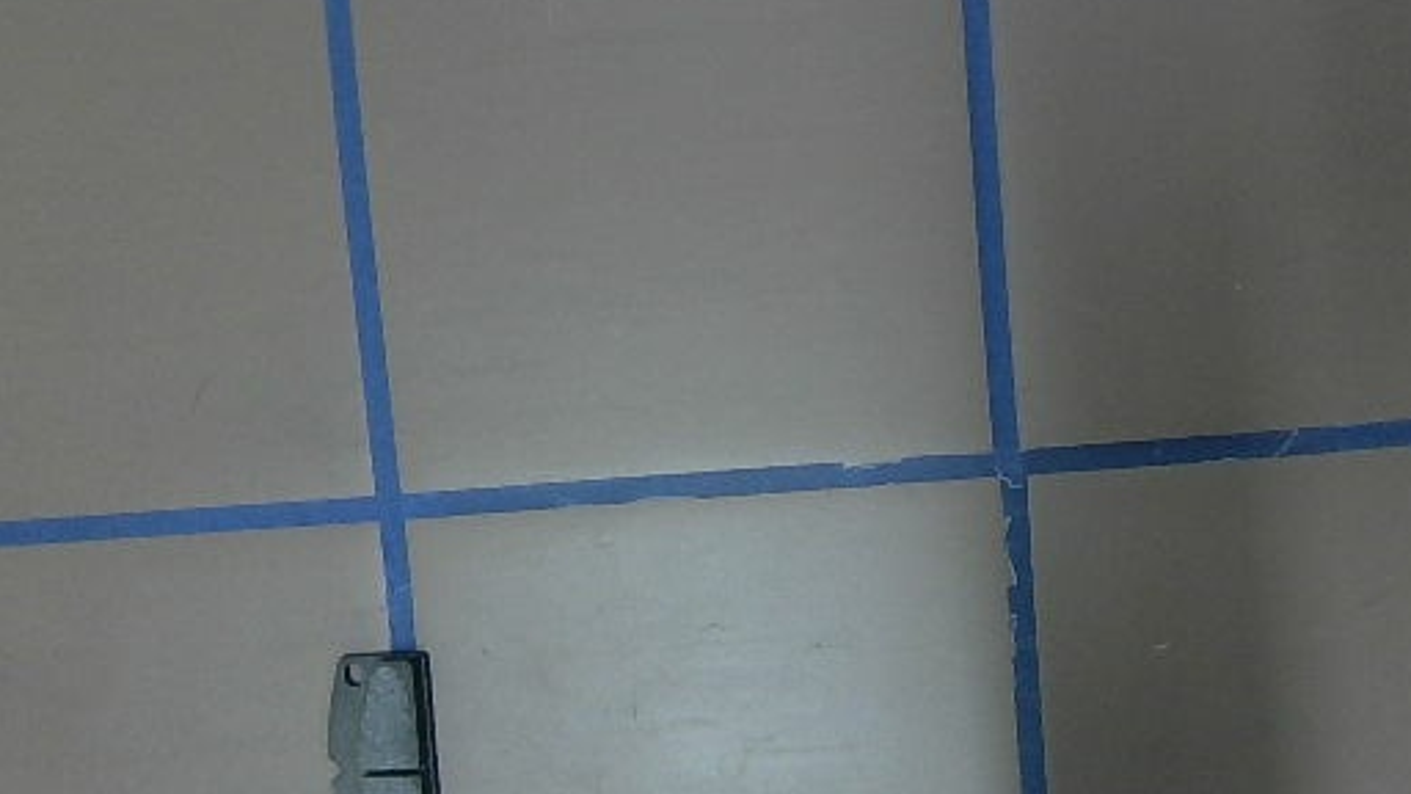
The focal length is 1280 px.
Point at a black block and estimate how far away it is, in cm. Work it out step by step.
Location: (384, 762)
Edges: (335, 771), (437, 763)
Apparent size = √((437 − 335)² + (771 − 763)²) = 102 px
Physical size ≈ 4.0 cm
Distance = focal length × physical size / apparent size = 1280 × 4.0 / 102 = 50.2 cm
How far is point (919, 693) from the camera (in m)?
0.491
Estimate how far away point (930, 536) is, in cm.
48.7
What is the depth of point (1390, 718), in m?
0.483
